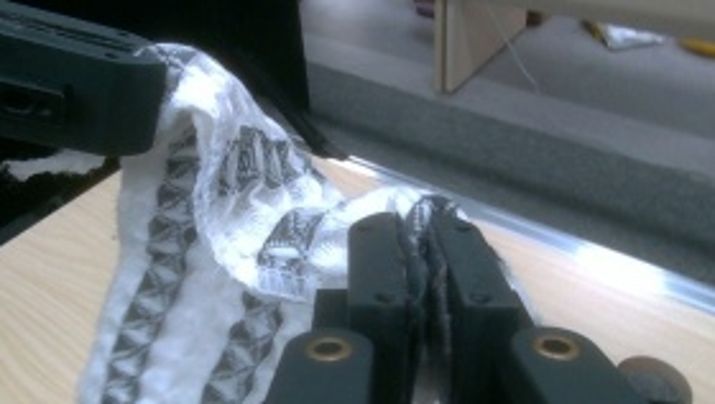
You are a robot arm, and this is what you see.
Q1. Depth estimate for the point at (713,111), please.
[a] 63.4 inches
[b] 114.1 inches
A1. a

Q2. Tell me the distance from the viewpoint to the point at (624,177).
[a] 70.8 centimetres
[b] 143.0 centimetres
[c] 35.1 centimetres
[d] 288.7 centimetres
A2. b

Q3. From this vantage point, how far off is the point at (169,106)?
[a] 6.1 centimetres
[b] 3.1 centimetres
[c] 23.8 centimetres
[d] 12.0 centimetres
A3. d

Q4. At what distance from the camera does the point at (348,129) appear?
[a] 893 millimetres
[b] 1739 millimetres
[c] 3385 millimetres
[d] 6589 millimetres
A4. b

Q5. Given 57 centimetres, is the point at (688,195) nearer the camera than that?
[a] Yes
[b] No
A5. b

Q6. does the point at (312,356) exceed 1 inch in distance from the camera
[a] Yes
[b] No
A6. a

